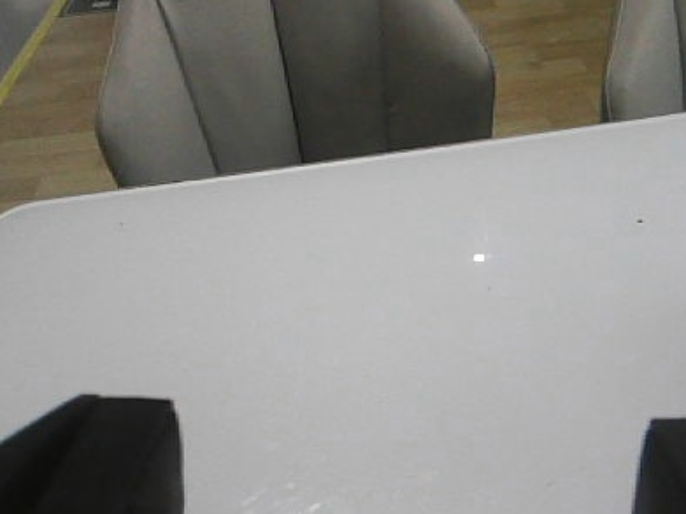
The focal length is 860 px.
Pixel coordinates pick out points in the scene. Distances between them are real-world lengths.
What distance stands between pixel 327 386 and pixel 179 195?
33.1 centimetres

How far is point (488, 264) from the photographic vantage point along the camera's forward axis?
0.73 metres

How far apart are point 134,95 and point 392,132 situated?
32.7cm

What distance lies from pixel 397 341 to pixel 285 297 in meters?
0.12

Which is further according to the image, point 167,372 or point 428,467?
point 167,372

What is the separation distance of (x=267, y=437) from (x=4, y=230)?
415mm

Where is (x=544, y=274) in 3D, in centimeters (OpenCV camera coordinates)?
(16.9, 1.5, 71.1)

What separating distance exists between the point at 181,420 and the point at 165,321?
0.388 feet

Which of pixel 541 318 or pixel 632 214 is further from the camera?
pixel 632 214

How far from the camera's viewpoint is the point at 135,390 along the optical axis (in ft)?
2.22

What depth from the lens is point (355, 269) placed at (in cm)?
75.6

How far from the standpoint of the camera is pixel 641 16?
0.98 metres

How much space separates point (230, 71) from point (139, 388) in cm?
55.4

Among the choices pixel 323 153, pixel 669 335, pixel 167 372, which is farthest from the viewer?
pixel 323 153

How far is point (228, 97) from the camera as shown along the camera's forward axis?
3.685 ft

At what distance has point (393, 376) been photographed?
2.114 ft

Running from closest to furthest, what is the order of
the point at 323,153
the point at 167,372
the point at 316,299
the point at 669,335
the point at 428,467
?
the point at 428,467 < the point at 669,335 < the point at 167,372 < the point at 316,299 < the point at 323,153

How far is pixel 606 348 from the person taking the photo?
633 millimetres

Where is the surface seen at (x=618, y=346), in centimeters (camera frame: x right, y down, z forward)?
(20.7, 6.7, 63.2)

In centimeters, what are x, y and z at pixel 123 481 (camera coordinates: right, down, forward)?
(-2.4, 2.5, 9.8)

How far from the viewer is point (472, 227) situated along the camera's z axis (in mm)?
779

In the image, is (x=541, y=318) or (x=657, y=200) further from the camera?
(x=657, y=200)

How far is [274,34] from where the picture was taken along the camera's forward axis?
113.2 cm
